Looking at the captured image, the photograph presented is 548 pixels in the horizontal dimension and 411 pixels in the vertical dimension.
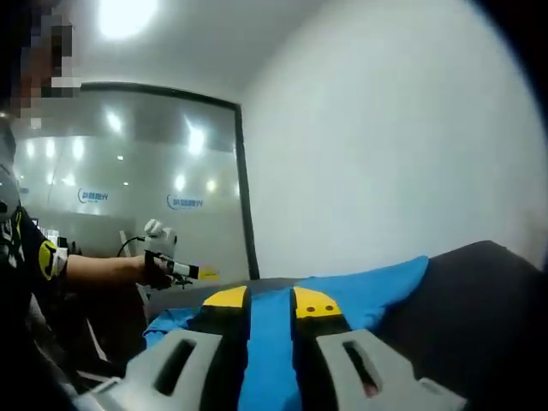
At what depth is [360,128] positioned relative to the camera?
24.98 inches

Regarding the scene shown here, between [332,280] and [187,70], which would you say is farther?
[187,70]

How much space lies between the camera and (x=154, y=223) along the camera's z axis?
34.1cm

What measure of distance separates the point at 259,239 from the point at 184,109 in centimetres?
124.6

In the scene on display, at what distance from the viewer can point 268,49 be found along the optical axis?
3.732ft

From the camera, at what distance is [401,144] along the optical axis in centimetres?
49.8

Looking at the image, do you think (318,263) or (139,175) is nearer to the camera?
(318,263)

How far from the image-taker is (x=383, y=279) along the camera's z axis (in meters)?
0.363

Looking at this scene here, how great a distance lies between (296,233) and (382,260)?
1.526 feet

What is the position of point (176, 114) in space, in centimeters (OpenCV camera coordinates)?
(-79.1, -74.9, 120.8)

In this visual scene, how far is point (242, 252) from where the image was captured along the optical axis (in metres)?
1.216

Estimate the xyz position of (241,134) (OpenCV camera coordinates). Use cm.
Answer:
(-27.9, -62.6, 149.7)

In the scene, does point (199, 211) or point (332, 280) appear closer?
point (332, 280)

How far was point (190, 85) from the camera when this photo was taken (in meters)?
1.302

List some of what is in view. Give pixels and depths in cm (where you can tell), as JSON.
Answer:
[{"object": "table", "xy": [479, 308]}, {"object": "cloth", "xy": [360, 291], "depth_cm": 32.6}]

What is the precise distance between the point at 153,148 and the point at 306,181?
3.451 ft

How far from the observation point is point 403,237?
0.492 metres

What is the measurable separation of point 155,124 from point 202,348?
150.3 centimetres
